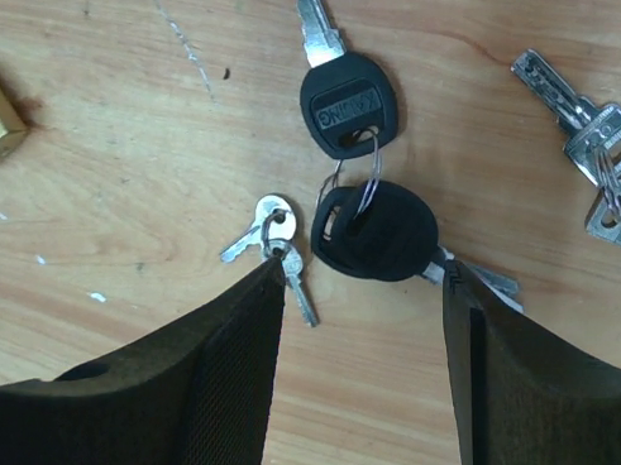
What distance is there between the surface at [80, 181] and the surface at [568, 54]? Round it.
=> 6in.
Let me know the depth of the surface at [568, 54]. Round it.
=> 5in.
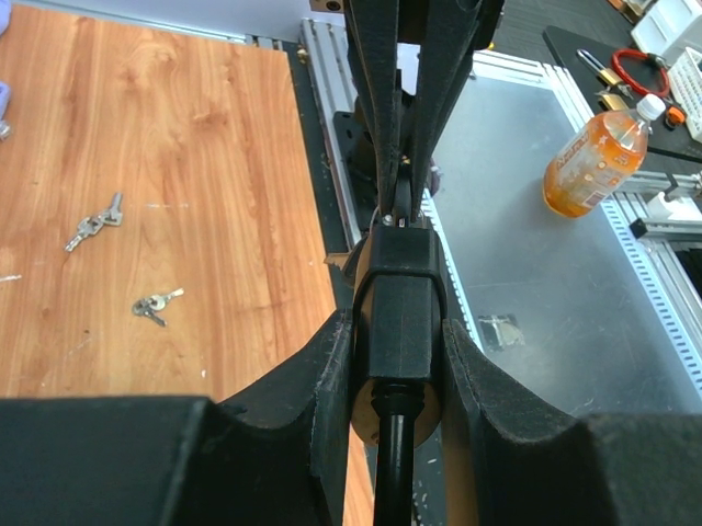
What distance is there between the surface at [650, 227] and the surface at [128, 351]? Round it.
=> 30in.
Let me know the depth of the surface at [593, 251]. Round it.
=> 28in.
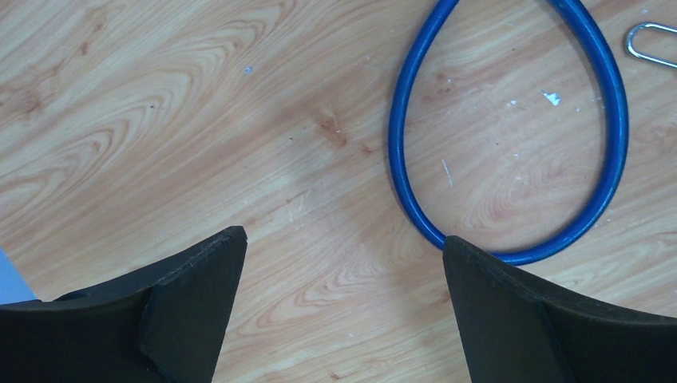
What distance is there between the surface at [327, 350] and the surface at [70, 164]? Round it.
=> 11in.
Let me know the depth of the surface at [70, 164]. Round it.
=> 12in.
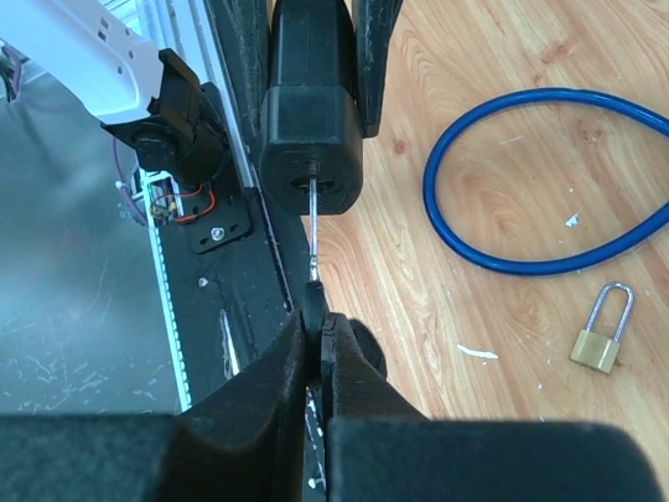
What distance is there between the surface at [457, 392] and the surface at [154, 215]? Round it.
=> 15in.
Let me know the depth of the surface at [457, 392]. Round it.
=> 17in.
